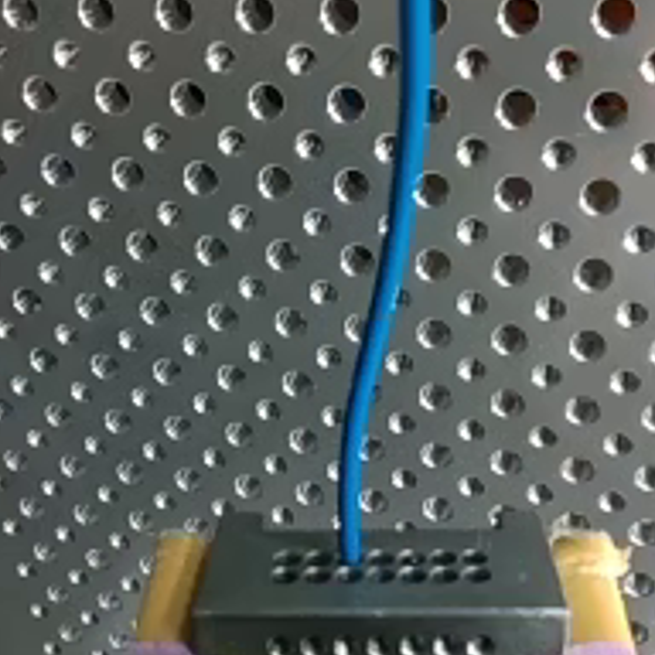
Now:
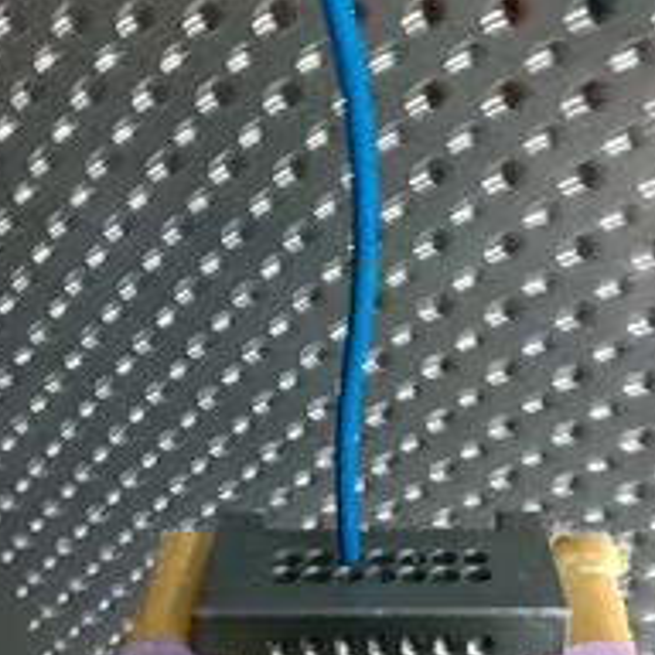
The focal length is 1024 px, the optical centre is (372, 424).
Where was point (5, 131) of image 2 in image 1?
[58, 55]
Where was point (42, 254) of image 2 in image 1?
[93, 208]
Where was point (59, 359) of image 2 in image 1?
[105, 337]
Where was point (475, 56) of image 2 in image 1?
out of view
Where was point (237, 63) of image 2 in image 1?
out of view
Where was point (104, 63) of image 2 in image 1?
out of view
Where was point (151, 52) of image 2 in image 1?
out of view
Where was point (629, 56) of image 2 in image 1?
out of view
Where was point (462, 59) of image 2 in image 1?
out of view
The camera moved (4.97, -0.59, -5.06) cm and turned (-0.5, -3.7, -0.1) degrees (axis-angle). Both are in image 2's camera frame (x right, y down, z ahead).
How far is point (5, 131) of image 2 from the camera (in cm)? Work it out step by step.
In image 1: (58, 55)
Lens distortion: small
Corrected for the turn = (58, 55) rotated by (0.5, 3.7, 0.1) degrees = (129, 51)
Parallax in x = 129 − 5 = 124 px
Pixels from centre = 129 − 372 = -243 px
Depth = (focal length × move right − pixels from centre × move ahead) ÷ parallax = (1024 × 4.97 − (-243) × (-5.06)) ÷ 124 = (5089.28 − 1229.58) ÷ 124 = 3859.7 ÷ 124 = 31.1 cm
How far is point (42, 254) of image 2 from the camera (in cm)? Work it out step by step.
In image 1: (93, 208)
Lens distortion: small
Corrected for the turn = (93, 208) rotated by (0.5, 3.7, 0.1) degrees = (163, 202)
Parallax in x = 163 − 42 = 121 px
Pixels from centre = 163 − 372 = -209 px
Depth = (focal length × move right − pixels from centre × move ahead) ÷ parallax = (1024 × 4.97 − (-209) × (-5.06)) ÷ 121 = (5089.28 − 1057.54) ÷ 121 = 4031.74 ÷ 121 = 33.3 cm
